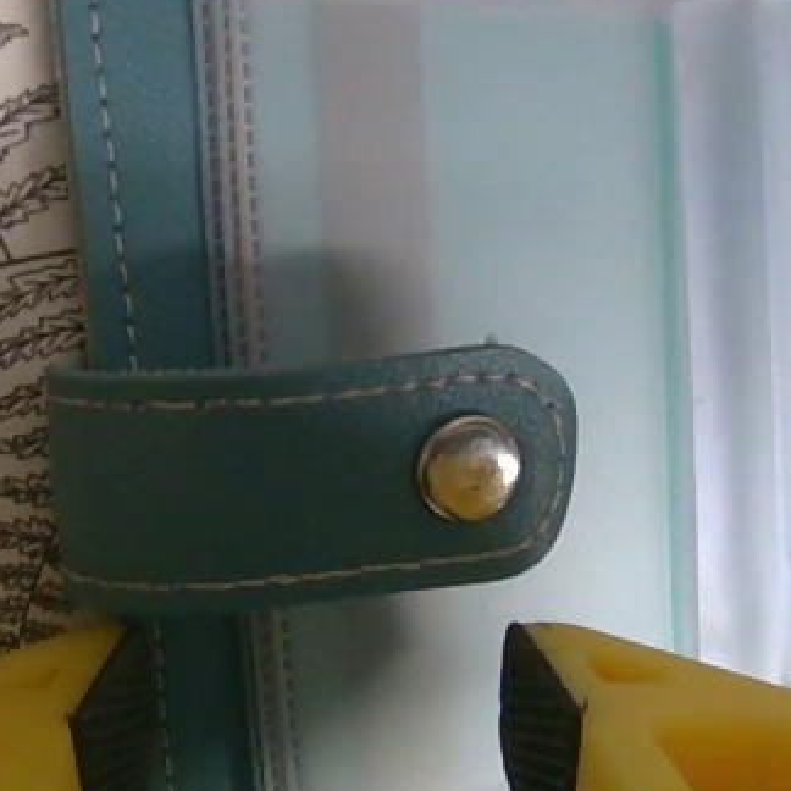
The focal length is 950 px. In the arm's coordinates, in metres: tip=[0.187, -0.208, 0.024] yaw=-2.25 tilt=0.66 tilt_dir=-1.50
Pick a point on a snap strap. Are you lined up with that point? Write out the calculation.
Snap strap: pixel (303, 477)
Where the gripper would land if lowered vertically: (310, 654)
Error right in the picture: about -0.008 m
Error up in the picture: about 0.021 m
Picture right, in the arm's axes = (cos(yaw), sin(yaw)) = (cos(-2.25), sin(-2.25)) = (-0.628, -0.778)
Picture up, in the arm's axes = (-sin(yaw), cos(yaw)) = (0.778, -0.628)
Move = error right * picture right + error up * picture up = -0.008 * (-0.628, -0.778) + 0.021 * (0.778, -0.628) = (0.021, -0.007) m
Goal = tip + move = (0.187, -0.208) + (0.021, -0.007) = (0.208, -0.215) m
Distance to move = sqrt(0.021^2 + (-0.007)^2) = 0.022 m
Lined up (within 0.02 m)? 0.022 >= 0.02, so no
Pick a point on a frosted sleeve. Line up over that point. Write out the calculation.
Frosted sleeve: pixel (450, 220)
Where the gripper would land if lowered vertically: (310, 654)
Error right in the picture: about 0.016 m
Error up in the picture: about 0.044 m
Picture right, in the arm's axes = (cos(yaw), sin(yaw)) = (cos(-2.25), sin(-2.25)) = (-0.628, -0.778)
Picture up, in the arm's axes = (-sin(yaw), cos(yaw)) = (0.778, -0.628)
Move = error right * picture right + error up * picture up = 0.016 * (-0.628, -0.778) + 0.044 * (0.778, -0.628) = (0.024, -0.040) m
Goal = tip + move = (0.187, -0.208) + (0.024, -0.040) = (0.211, -0.248) m
Distance to move = sqrt(0.024^2 + (-0.040)^2) = 0.047 m
Lined up before the move (within 0.02 m)? 0.047 >= 0.02, so no
